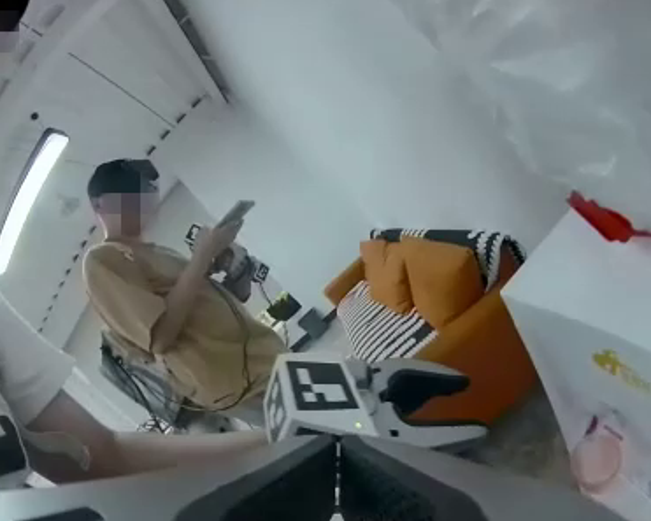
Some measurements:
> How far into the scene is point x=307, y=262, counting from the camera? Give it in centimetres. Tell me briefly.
It's roughly 295.5 cm from the lens.
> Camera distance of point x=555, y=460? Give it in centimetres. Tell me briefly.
It's about 52.0 cm away.
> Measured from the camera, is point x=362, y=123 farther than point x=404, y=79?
Yes.
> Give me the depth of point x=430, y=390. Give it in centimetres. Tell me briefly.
24.0 cm or so.
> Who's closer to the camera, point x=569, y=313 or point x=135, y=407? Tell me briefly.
Closer: point x=569, y=313
